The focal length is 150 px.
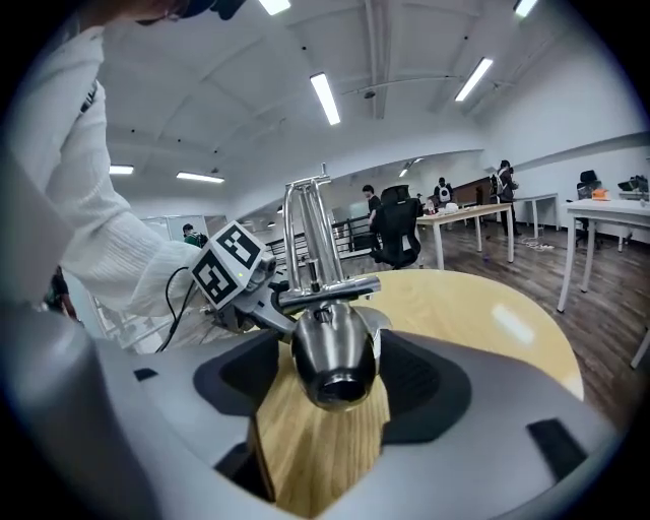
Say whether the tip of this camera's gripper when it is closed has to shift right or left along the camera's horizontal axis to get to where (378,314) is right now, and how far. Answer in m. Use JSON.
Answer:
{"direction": "right", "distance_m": 0.089}

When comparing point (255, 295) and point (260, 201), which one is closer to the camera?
point (255, 295)

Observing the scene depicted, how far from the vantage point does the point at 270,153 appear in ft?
12.478

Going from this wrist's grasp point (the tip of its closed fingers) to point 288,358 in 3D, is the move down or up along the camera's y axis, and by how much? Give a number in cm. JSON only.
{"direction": "down", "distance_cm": 11.5}

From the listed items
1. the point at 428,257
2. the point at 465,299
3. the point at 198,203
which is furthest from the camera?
the point at 198,203

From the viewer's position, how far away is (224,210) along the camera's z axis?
4.577 meters

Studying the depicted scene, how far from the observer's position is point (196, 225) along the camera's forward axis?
3504 millimetres

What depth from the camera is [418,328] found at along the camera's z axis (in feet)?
0.691

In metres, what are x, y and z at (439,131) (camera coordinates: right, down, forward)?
(2.820, -3.142, 2.698)

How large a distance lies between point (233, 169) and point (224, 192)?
3.308 ft

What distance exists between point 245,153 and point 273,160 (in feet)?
2.760

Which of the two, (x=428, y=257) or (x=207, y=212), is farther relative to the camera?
(x=207, y=212)

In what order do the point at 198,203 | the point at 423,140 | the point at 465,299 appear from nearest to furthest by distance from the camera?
the point at 465,299 < the point at 423,140 < the point at 198,203

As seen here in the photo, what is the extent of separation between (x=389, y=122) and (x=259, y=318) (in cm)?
474.2

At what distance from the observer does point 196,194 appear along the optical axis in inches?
138.77

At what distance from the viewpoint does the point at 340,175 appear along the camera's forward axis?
3653 millimetres

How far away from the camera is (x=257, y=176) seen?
4.130 meters

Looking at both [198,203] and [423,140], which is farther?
[198,203]

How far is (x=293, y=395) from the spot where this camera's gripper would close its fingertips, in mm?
133

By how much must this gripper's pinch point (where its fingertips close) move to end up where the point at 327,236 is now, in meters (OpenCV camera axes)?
(0.008, -0.079, 0.087)

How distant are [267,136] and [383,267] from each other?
4145 millimetres

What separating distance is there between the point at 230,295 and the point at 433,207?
6.286 ft

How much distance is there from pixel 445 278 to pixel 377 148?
13.522 ft

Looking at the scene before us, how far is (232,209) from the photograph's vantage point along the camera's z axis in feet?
15.448

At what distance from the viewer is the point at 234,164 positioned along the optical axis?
3.767 metres

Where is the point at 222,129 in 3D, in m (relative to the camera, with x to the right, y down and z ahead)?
(-2.319, -2.826, 2.437)

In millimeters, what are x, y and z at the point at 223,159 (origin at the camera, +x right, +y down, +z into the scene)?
(-2883, -2695, 3403)
